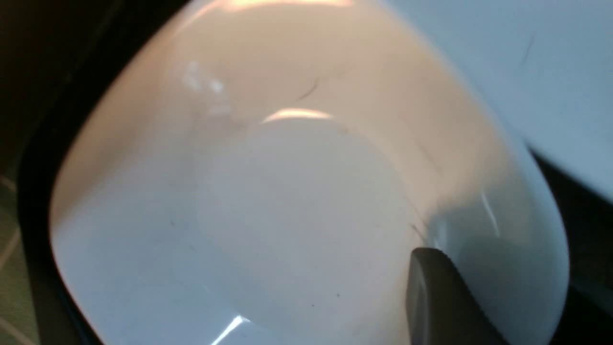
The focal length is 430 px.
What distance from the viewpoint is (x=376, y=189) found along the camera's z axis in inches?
4.82

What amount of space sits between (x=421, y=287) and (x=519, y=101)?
0.06 m

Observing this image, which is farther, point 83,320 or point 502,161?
point 83,320

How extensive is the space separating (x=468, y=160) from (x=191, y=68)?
82 millimetres

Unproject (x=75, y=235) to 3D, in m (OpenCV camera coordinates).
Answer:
(-0.073, 0.018, 0.136)

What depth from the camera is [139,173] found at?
13.3 centimetres

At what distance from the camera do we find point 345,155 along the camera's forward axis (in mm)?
123

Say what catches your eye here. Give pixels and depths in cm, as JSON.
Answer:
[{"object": "dish", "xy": [288, 201], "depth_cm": 12.8}]

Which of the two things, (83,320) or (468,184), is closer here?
(468,184)

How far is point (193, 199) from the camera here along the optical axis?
0.437 ft

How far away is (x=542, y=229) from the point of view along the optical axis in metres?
0.12

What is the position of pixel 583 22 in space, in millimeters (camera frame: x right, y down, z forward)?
(71, -40, 111)

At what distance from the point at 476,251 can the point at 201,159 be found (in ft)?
0.27

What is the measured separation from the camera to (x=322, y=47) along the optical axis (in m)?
0.12

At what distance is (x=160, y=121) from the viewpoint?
0.428 ft

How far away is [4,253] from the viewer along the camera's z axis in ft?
0.48
